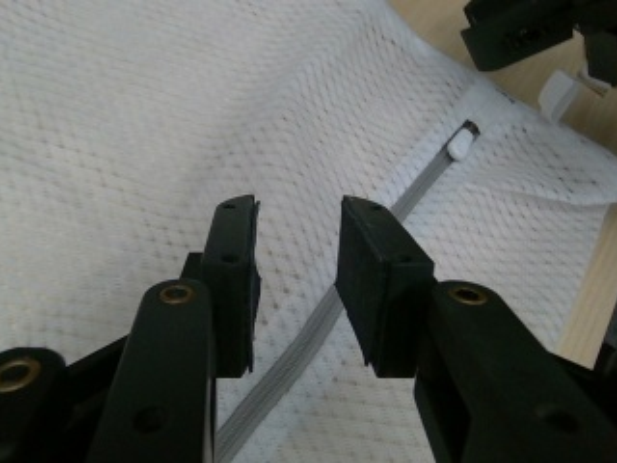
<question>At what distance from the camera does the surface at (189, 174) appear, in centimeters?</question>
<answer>Approximately 18 cm</answer>
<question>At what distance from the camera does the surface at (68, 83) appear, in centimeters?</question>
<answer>Approximately 18 cm</answer>
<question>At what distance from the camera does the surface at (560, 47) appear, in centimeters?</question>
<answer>Approximately 29 cm</answer>
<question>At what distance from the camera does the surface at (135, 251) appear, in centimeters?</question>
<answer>Approximately 16 cm</answer>
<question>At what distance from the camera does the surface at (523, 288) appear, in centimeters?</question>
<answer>Approximately 20 cm</answer>
